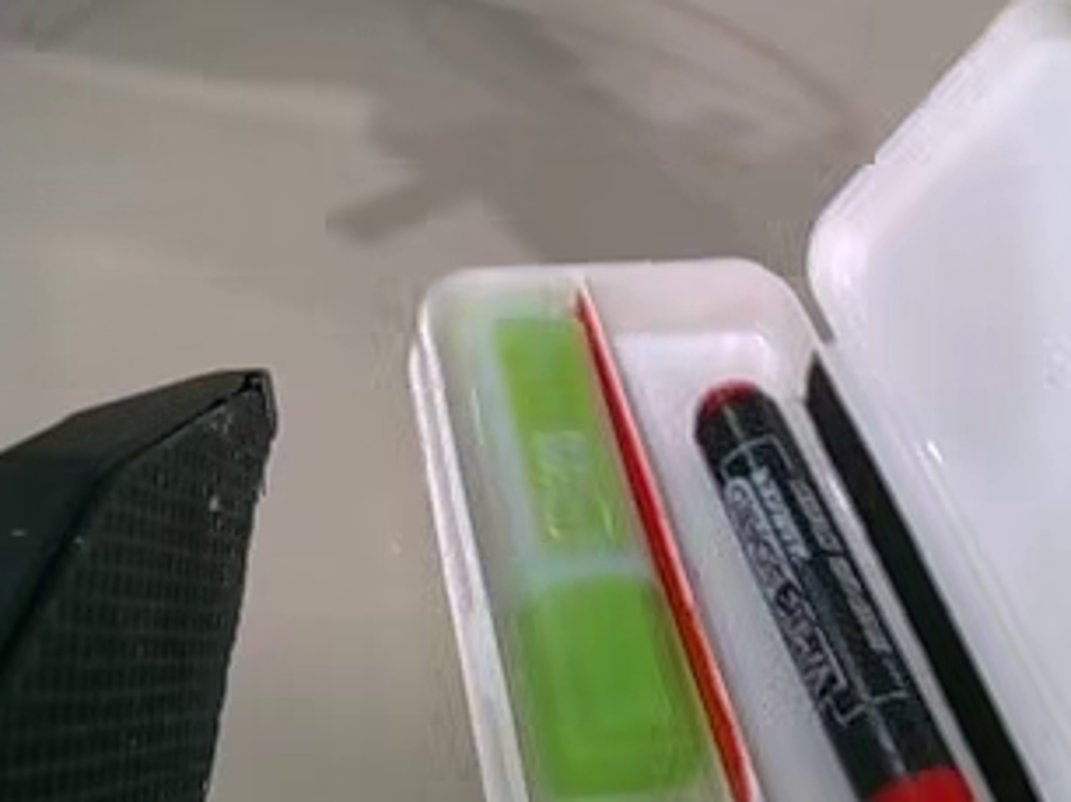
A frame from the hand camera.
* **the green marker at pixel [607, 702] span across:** 2.7 centimetres
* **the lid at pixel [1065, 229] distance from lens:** 26.3 centimetres
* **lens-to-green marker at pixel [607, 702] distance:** 23.4 centimetres
